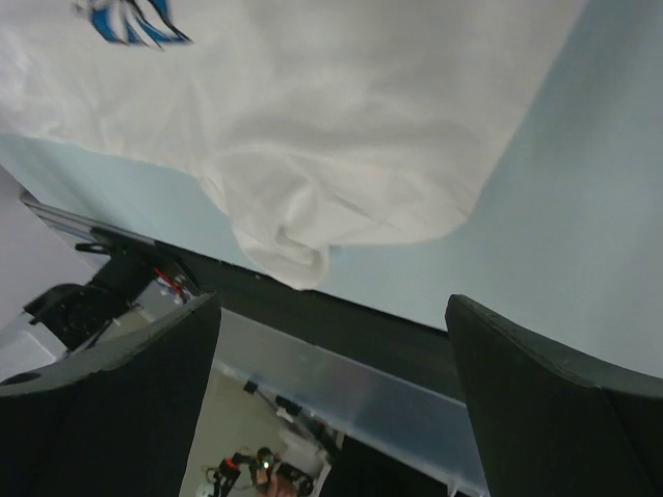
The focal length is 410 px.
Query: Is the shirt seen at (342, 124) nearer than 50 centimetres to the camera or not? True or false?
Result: true
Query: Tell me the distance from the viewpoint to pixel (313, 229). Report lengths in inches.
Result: 10.1 inches
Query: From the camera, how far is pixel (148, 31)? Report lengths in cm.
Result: 22.8 centimetres
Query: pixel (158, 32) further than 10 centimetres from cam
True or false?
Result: true
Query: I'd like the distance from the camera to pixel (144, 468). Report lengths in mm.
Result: 91 millimetres
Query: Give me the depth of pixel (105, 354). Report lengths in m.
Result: 0.089 metres
